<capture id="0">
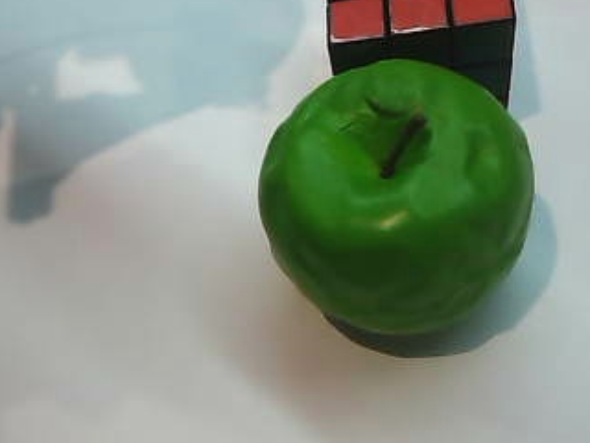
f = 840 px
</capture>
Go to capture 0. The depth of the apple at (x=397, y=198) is 227 mm.
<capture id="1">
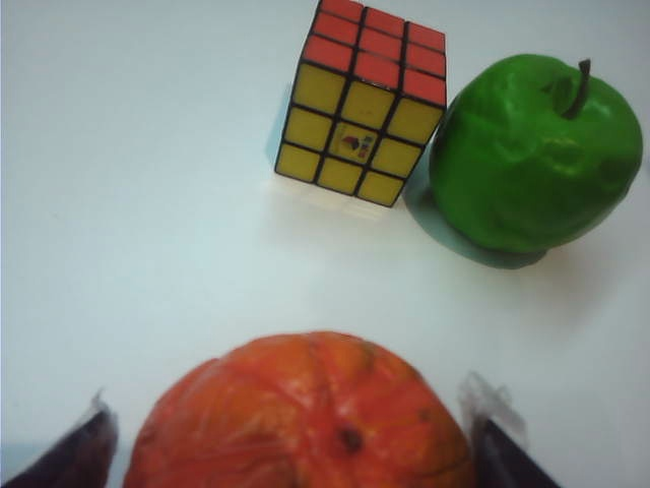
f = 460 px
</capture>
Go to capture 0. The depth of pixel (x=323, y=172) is 236 mm.
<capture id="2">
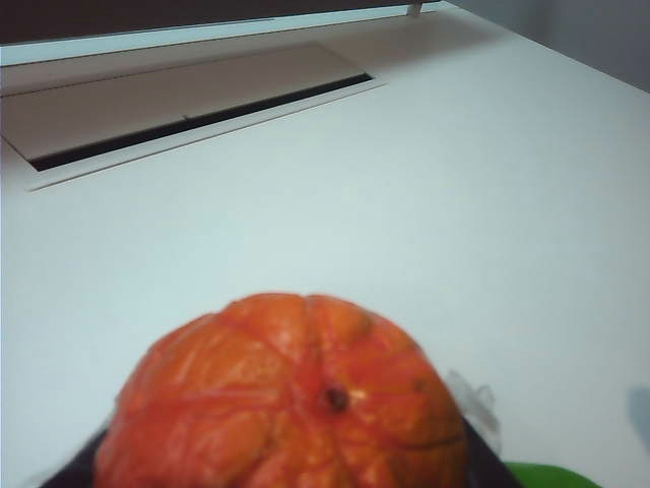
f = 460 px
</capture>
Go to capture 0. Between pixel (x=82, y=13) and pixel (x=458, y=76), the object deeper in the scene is pixel (x=82, y=13).
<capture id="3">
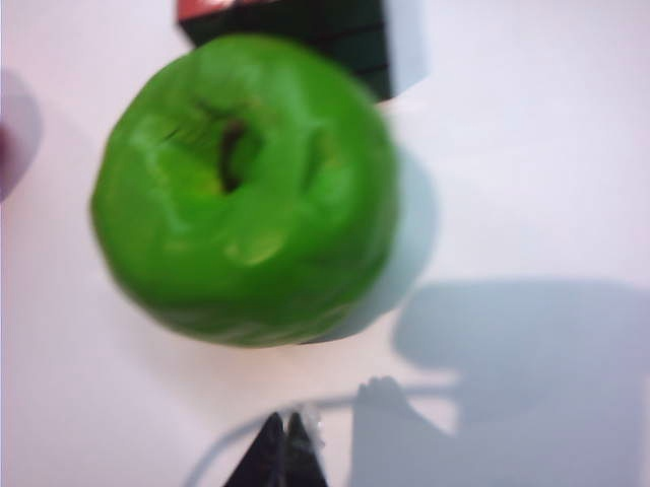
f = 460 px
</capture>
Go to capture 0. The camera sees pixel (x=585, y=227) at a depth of 288 mm.
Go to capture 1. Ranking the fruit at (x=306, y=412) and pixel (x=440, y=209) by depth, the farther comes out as pixel (x=440, y=209).
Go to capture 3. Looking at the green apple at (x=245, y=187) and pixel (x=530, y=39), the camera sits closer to the green apple at (x=245, y=187).
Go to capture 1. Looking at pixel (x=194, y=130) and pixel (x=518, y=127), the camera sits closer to pixel (x=518, y=127).
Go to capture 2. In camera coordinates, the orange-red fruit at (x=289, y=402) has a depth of 74 mm.
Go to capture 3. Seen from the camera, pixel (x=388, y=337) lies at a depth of 151 mm.
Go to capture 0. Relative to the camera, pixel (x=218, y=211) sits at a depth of 316 mm.
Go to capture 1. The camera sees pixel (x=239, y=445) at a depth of 86 mm.
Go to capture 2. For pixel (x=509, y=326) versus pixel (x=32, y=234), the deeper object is pixel (x=509, y=326).
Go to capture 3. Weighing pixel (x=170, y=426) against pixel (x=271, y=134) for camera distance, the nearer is pixel (x=271, y=134).
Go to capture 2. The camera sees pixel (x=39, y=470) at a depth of 166 mm.
